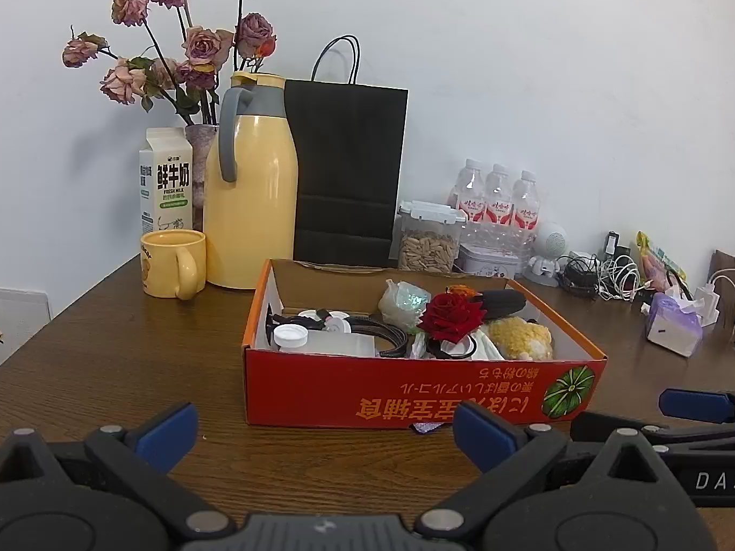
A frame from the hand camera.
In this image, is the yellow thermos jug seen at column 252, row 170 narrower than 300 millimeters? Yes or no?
Yes

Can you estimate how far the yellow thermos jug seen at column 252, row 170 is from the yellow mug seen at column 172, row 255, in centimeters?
About 15.5 centimeters, straight-line.

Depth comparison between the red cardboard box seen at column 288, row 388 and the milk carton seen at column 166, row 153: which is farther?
I'd go with the milk carton.

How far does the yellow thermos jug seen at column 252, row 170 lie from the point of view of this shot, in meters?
Estimated at 0.509 meters.

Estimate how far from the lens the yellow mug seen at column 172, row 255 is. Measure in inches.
The yellow mug seen at column 172, row 255 sits about 19.5 inches away.

